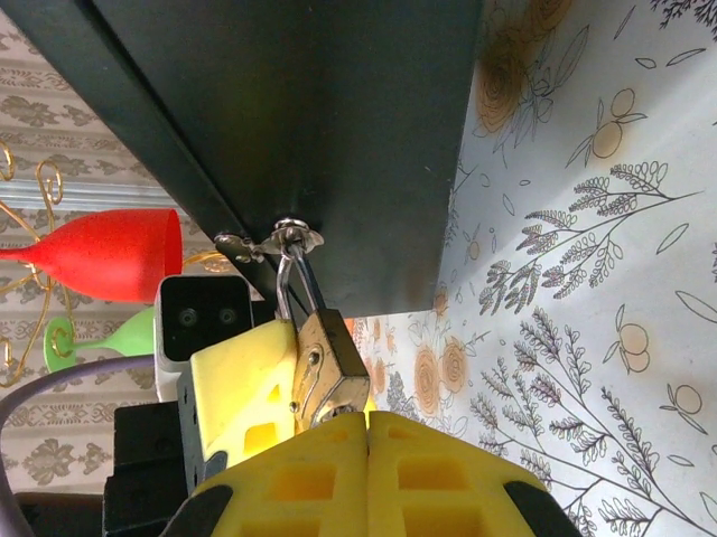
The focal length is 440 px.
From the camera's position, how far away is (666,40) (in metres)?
0.114

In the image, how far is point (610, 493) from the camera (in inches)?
5.09

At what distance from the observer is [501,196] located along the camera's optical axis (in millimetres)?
193

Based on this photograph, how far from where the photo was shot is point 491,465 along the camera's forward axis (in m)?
0.067

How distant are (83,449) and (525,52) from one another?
2.766 ft

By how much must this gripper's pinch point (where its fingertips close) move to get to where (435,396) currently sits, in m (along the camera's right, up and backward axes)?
(0.042, -0.040, -0.165)

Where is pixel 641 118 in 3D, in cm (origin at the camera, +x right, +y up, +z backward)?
(7.8, 4.2, -12.1)

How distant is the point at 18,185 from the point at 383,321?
74.9 centimetres

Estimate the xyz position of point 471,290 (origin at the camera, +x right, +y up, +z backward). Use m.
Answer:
(0.054, -0.011, -0.218)

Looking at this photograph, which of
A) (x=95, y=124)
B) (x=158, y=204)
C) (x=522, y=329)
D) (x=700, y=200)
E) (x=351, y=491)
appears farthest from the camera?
(x=158, y=204)

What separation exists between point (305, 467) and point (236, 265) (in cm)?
11.1

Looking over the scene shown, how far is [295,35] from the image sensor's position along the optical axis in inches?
3.44

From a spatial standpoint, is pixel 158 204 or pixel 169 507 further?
pixel 158 204

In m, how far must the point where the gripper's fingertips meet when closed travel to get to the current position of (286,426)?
0.039

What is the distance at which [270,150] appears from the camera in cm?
11.7

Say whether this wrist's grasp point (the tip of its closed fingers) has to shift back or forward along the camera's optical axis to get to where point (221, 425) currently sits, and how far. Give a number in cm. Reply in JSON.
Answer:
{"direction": "forward", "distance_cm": 2.4}

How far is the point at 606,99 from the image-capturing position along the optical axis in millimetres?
134

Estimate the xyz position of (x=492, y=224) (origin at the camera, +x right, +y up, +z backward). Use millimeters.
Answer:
(60, 20, -200)

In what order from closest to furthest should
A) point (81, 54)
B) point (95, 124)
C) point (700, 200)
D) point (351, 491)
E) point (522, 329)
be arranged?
1. point (351, 491)
2. point (81, 54)
3. point (700, 200)
4. point (522, 329)
5. point (95, 124)

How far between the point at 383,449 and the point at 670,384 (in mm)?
85

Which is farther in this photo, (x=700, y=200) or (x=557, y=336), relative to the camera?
(x=557, y=336)

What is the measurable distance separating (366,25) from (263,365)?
87 mm

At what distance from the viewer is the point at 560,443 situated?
5.95 inches

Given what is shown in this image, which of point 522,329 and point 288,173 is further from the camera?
point 522,329

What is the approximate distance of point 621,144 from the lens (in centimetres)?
12.8

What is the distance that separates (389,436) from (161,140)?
87 mm

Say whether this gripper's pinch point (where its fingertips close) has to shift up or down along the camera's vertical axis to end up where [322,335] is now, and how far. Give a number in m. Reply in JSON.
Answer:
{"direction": "up", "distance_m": 0.019}
